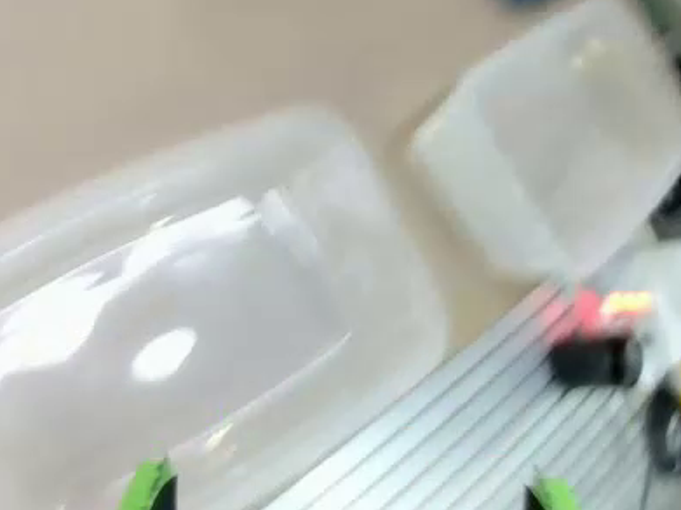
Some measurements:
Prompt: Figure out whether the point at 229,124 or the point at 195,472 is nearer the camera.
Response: point at 195,472

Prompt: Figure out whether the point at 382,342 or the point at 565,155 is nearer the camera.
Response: point at 382,342

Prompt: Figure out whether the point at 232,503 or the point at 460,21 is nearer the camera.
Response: point at 232,503

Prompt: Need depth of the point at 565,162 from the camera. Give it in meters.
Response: 0.699

